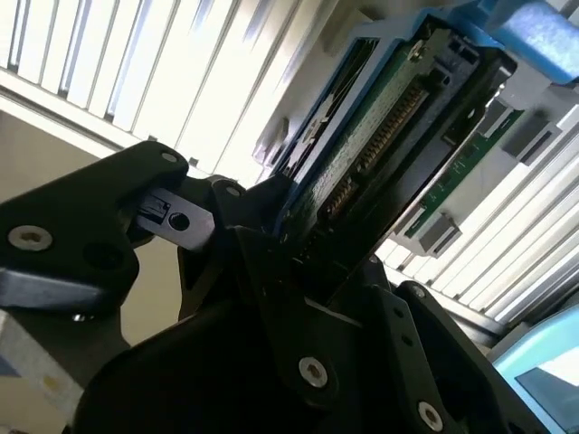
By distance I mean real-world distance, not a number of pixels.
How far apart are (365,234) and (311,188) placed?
2.6 cm

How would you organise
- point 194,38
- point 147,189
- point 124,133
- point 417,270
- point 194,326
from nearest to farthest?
1. point 194,326
2. point 147,189
3. point 194,38
4. point 124,133
5. point 417,270

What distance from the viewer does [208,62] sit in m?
0.29

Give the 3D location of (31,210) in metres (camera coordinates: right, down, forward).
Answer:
(-0.050, -0.002, 0.068)

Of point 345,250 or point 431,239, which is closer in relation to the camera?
point 345,250

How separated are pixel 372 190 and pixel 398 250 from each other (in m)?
0.29

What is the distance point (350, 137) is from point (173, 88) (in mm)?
239

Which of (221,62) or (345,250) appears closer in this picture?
(345,250)

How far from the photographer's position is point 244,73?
29.1 centimetres

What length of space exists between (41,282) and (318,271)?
67mm

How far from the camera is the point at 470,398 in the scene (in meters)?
0.09

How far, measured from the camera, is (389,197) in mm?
95

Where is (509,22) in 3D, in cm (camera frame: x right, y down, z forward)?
(4.4, -4.0, 7.2)

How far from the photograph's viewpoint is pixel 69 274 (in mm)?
61

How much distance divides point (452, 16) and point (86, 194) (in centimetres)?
9.8

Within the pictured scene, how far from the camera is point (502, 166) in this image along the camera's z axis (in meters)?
0.32

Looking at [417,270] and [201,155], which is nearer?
[201,155]

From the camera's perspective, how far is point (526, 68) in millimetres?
151

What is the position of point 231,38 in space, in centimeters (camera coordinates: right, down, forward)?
(-4.6, -14.3, 27.8)

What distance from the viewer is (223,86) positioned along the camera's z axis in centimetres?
29.6

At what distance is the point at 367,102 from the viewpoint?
108mm

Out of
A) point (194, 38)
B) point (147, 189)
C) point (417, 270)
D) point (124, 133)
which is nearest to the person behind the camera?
point (147, 189)

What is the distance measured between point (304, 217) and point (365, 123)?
0.03 metres
